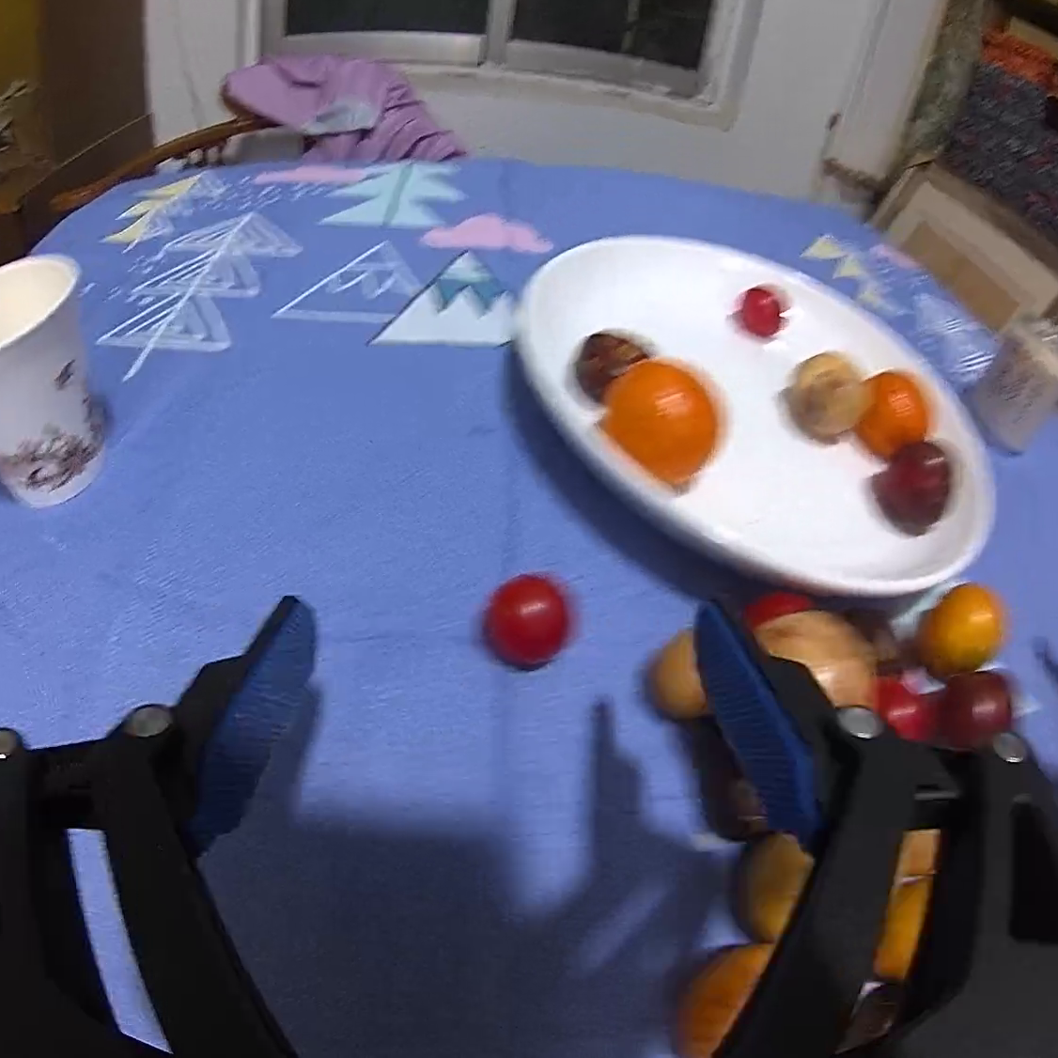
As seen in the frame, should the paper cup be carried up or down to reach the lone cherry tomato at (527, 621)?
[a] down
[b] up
a

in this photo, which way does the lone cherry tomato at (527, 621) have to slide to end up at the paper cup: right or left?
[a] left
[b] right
a

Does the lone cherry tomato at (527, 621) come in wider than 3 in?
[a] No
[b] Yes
a

